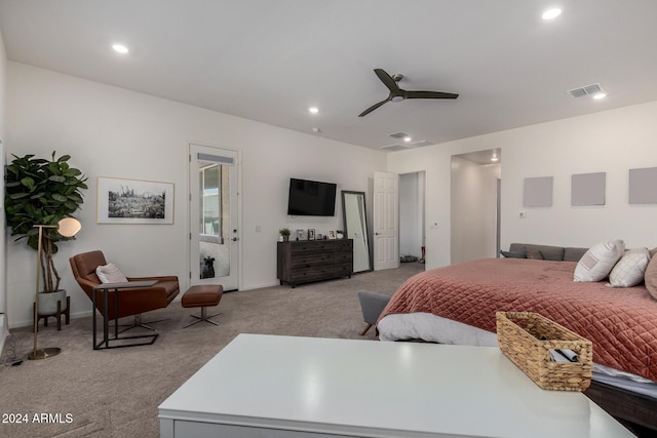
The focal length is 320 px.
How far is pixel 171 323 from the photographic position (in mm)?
3654

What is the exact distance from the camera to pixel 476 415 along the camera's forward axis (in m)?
0.75

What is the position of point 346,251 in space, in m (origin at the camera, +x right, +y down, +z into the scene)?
(0.37, 0.67, 6.51)

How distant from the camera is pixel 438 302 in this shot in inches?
96.2

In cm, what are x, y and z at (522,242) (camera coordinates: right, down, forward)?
(348, 42, 570)

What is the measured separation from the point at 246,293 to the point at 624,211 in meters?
5.86

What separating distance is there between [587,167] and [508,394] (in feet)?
18.6

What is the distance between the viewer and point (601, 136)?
4883 millimetres

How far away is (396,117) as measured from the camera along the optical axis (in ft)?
17.1

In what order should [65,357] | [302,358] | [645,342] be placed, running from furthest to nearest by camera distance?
1. [65,357]
2. [645,342]
3. [302,358]

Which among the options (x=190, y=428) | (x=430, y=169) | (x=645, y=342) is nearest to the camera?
(x=190, y=428)

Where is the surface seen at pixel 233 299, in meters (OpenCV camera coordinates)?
(-1.44, 1.22, 4.82)

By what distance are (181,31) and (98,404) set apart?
3.05 m

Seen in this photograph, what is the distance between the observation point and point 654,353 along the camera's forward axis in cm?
156

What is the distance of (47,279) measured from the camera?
3.54m

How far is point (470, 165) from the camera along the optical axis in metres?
7.44

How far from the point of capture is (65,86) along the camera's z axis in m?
3.82

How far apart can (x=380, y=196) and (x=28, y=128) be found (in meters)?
5.99

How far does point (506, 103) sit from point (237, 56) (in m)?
3.73

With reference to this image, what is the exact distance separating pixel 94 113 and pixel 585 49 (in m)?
5.57

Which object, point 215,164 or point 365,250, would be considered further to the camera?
point 365,250

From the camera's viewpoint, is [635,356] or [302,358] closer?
[302,358]

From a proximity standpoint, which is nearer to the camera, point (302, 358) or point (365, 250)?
point (302, 358)
